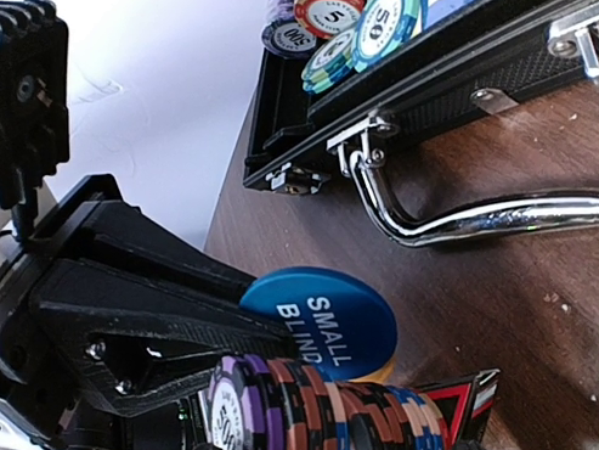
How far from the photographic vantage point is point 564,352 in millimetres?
85

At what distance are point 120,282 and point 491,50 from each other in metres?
0.12

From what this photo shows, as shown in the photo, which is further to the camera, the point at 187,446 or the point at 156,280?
the point at 187,446

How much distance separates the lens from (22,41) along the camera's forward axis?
8.0 cm

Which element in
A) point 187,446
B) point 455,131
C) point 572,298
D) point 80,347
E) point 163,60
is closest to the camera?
point 572,298

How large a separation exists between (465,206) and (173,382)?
0.11 metres

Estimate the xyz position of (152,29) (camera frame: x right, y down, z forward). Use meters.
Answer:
(-0.152, -0.199, 0.374)

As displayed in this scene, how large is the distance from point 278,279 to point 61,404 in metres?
0.10

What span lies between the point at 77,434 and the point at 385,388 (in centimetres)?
30.7

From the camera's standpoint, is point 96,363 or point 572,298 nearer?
point 572,298

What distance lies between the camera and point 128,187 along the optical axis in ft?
1.50

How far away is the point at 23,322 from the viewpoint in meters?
0.10

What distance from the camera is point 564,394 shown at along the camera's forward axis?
82mm

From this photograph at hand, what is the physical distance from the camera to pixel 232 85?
429 millimetres

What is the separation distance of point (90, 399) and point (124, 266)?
0.06 meters

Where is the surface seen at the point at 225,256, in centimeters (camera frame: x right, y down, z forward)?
(-6.5, 2.7, 35.8)

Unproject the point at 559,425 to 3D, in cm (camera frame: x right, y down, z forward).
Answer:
(6.5, 5.0, 8.1)

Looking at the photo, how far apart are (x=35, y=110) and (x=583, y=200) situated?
0.14 meters

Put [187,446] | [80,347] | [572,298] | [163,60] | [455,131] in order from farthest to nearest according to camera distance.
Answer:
[163,60], [187,446], [455,131], [80,347], [572,298]

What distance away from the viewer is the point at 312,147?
0.535 feet

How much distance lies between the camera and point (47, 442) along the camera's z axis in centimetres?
11.5

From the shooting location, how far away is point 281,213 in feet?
0.85

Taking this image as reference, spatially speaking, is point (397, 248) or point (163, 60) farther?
point (163, 60)
